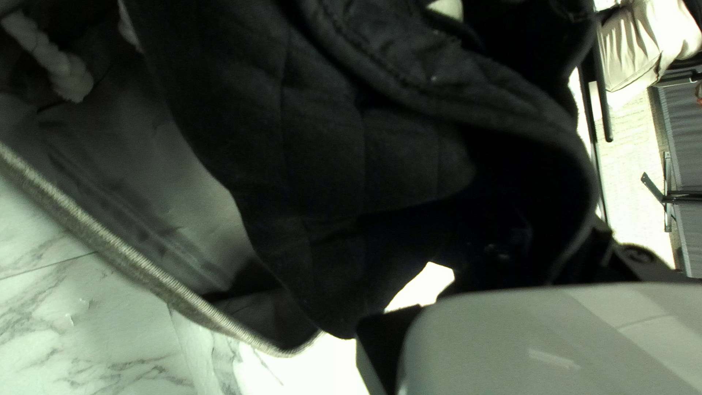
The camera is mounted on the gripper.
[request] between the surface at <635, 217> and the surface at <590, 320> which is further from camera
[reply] the surface at <635, 217>
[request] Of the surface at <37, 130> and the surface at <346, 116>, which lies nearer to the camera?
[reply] the surface at <346, 116>
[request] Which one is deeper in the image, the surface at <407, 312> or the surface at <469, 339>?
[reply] the surface at <407, 312>
